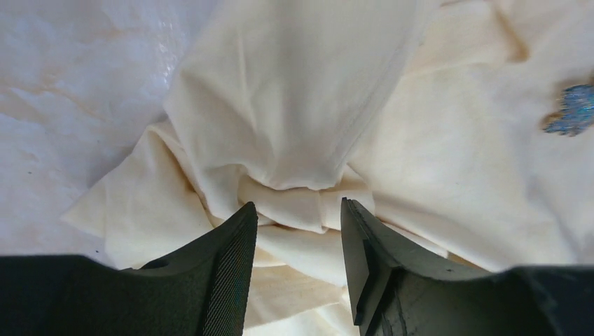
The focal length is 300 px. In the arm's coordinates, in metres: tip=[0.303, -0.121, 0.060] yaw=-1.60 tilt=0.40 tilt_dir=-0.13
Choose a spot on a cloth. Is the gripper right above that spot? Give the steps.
Cloth: at (295, 131)
Going straight down, the gripper lands at: (300, 185)
Offset right in the picture ≈ -0.002 m
Offset up in the picture ≈ 0.029 m
Picture right, in the arm's axes = (cos(yaw), sin(yaw)) = (cos(-1.60), sin(-1.60)) = (-0.029, -1.000)
Picture up, in the arm's axes = (-sin(yaw), cos(yaw)) = (1.000, -0.029)
Move = offset right * picture right + offset up * picture up = -0.002 * (-0.029, -1.000) + 0.029 * (1.000, -0.029) = (0.029, 0.001) m
New position = tip + move = (0.303, -0.121) + (0.029, 0.001) = (0.332, -0.120) m
Distance to move = sqrt(0.029^2 + 0.001^2) = 0.029 m
Lined up (within 0.02 m)? 0.029 >= 0.02, so no
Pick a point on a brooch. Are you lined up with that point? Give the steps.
Brooch: at (568, 122)
Going straight down, the gripper lands at: (300, 185)
Offset right in the picture ≈ 0.154 m
Offset up in the picture ≈ 0.031 m
Picture right, in the arm's axes = (cos(yaw), sin(yaw)) = (cos(-1.60), sin(-1.60)) = (-0.029, -1.000)
Picture up, in the arm's axes = (-sin(yaw), cos(yaw)) = (1.000, -0.029)
Move = offset right * picture right + offset up * picture up = 0.154 * (-0.029, -1.000) + 0.031 * (1.000, -0.029) = (0.027, -0.155) m
New position = tip + move = (0.303, -0.121) + (0.027, -0.155) = (0.330, -0.276) m
Distance to move = sqrt(0.027^2 + (-0.155)^2) = 0.157 m
Lined up (within 0.02 m)? 0.157 >= 0.02, so no
